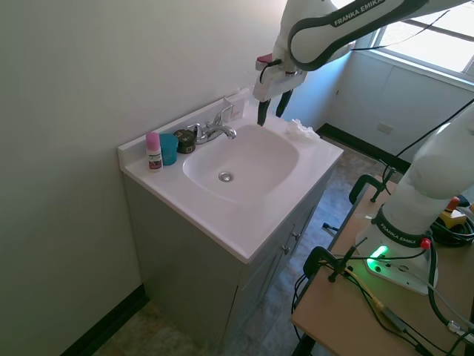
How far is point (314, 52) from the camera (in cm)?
57.1
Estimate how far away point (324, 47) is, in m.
0.560
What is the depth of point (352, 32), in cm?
53.0
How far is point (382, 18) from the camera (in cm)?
49.9
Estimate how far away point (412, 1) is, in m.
0.471
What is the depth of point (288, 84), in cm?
79.0
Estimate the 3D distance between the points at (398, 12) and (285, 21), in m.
0.253
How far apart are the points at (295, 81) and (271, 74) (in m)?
0.135
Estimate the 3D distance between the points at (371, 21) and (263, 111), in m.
0.347
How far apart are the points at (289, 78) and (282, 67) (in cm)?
7.0
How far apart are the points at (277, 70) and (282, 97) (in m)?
0.141
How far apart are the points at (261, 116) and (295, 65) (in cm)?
16.3
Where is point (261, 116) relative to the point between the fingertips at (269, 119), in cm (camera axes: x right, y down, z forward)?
-2.9, 0.0, -5.4
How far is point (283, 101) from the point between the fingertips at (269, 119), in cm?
6.6
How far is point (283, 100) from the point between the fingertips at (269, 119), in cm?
6.9
